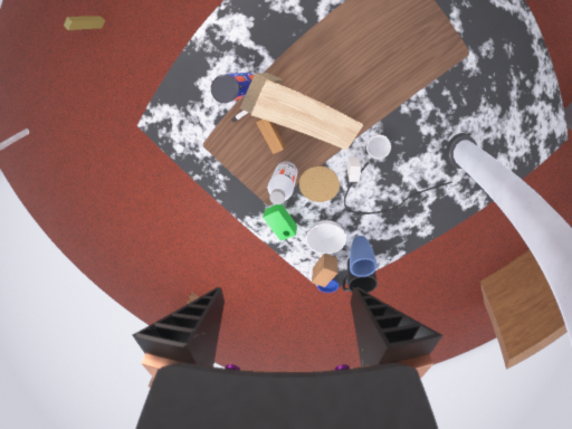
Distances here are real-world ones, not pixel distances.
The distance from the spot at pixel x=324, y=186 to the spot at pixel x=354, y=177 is 10cm.
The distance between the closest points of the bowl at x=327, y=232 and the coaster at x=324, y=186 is 5cm.
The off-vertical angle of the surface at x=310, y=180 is 90 deg.
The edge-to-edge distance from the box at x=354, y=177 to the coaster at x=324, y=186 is 3cm.
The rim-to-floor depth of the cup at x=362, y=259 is 10cm.
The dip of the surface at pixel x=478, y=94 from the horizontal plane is 0 deg.
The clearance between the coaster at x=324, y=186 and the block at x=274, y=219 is 7cm.
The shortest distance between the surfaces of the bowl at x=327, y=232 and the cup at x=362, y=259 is 2cm.
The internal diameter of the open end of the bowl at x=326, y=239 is 10cm.
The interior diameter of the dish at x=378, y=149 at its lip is 5cm.
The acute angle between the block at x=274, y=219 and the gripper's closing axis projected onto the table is 59 deg.
